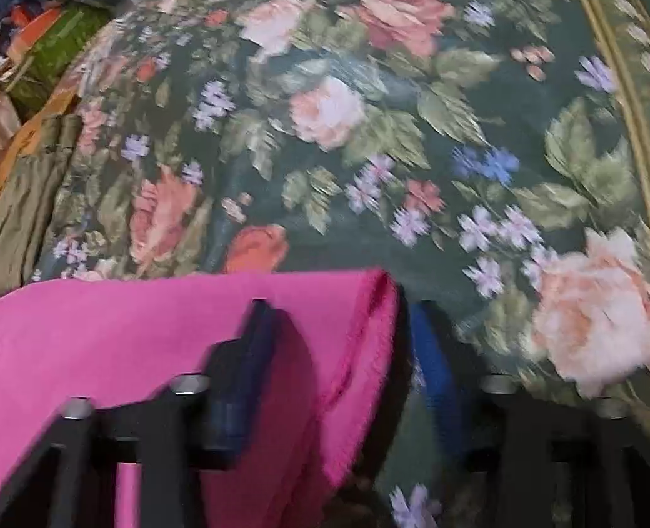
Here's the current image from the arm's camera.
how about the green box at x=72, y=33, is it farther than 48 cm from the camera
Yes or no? yes
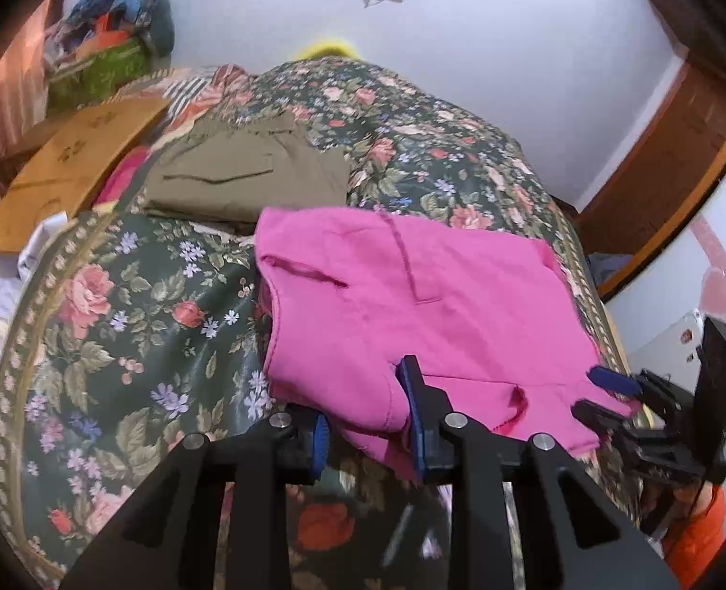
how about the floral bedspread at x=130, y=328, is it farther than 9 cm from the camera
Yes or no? yes
